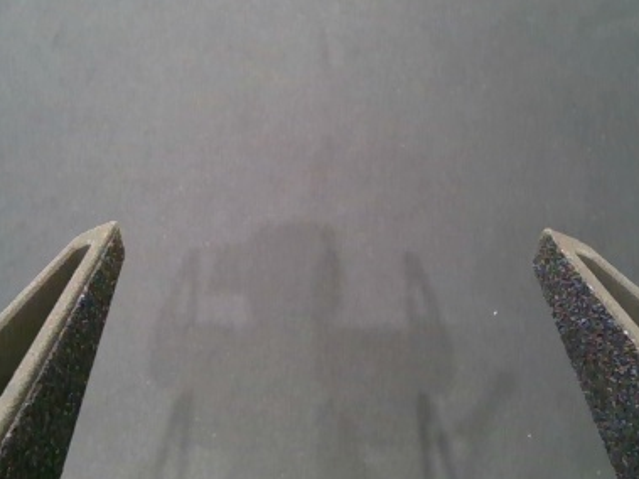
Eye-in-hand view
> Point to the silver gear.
no silver gear visible
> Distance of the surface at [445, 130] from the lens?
about 0.303 m
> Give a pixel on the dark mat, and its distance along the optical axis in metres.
[284, 107], 0.305 m
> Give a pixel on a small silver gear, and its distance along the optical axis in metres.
not found
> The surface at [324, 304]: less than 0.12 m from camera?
no
